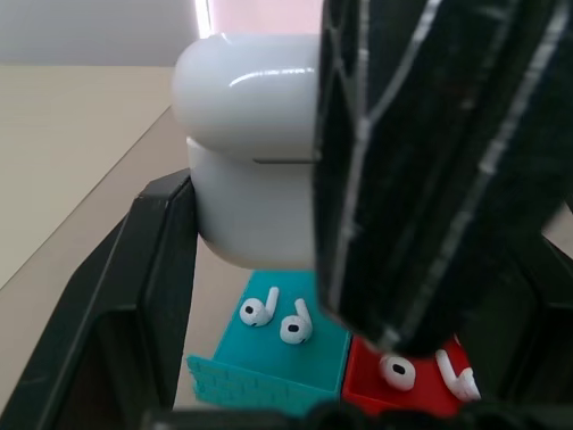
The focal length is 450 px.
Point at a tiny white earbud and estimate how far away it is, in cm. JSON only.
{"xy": [297, 328], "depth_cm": 25.8}
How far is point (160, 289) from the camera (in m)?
0.066
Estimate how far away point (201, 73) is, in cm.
7.4
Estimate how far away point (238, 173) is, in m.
0.082
